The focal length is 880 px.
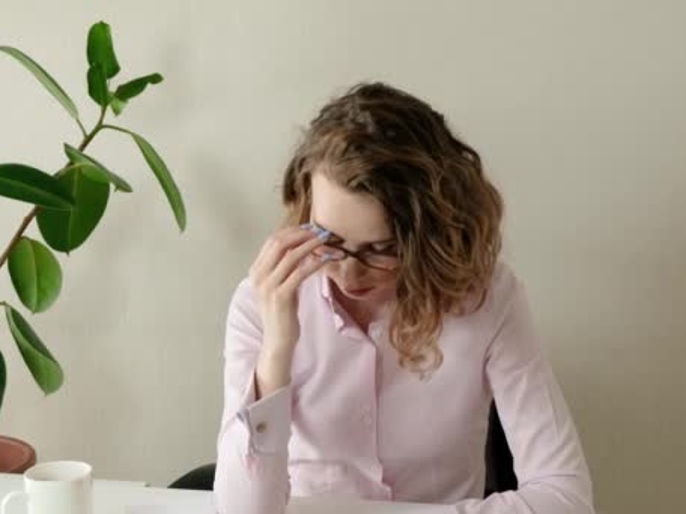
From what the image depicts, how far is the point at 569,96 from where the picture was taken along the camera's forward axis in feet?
5.72

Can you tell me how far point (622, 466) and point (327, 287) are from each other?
89 cm

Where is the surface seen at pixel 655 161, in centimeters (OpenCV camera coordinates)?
(61, -19, 174)

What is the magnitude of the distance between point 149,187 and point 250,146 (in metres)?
0.25

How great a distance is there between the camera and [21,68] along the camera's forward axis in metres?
1.93

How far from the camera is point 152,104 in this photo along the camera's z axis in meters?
1.89

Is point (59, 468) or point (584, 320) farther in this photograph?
point (584, 320)

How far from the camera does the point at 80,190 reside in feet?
5.66

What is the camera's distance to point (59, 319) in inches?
79.0

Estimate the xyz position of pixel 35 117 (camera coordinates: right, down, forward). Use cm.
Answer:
(-68, -31, 193)

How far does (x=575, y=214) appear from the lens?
178cm

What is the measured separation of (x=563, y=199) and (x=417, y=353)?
24.4 inches

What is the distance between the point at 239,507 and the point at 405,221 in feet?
1.45

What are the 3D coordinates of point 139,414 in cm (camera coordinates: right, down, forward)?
(-47, 36, 203)

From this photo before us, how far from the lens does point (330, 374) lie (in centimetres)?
137

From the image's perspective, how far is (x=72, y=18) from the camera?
1.89 metres

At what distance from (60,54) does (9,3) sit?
0.52 ft

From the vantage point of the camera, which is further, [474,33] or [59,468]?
[474,33]

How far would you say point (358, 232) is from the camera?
3.89 feet

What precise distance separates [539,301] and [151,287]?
0.84 meters

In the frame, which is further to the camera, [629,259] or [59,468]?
[629,259]
